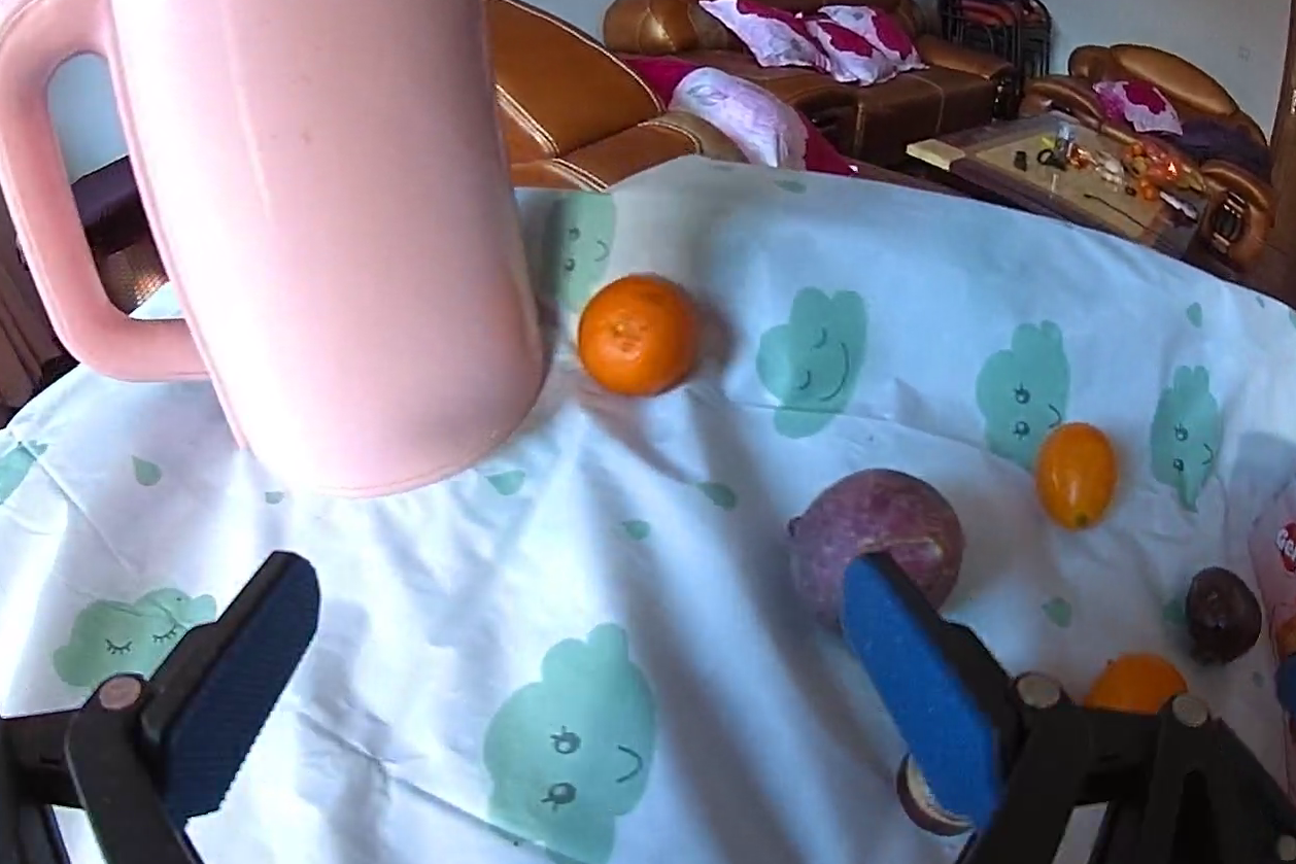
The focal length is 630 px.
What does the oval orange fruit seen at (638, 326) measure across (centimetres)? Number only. 4.6
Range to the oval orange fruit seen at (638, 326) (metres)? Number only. 0.236
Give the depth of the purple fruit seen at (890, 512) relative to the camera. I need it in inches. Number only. 5.6
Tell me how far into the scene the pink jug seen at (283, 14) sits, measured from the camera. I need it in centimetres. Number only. 13.2
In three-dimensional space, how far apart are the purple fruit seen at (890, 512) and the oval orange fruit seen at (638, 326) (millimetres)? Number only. 121
